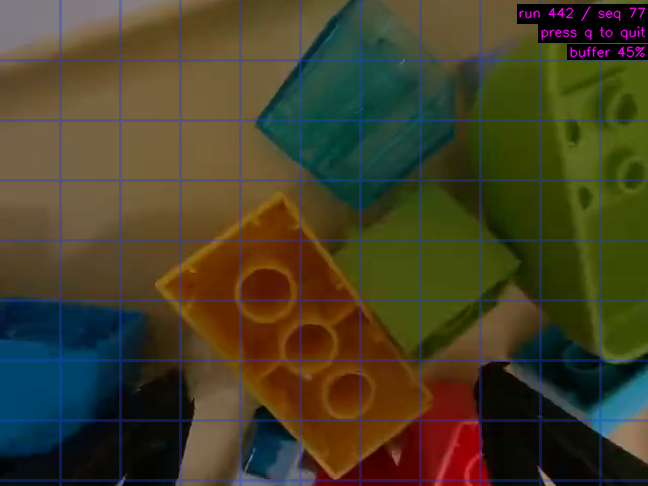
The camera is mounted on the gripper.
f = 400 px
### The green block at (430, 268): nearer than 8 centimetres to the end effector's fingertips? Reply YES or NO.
YES.

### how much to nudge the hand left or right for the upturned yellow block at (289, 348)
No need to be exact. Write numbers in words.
Left one centimetre.

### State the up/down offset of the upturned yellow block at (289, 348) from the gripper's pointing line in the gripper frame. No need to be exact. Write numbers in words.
Up one centimetre.

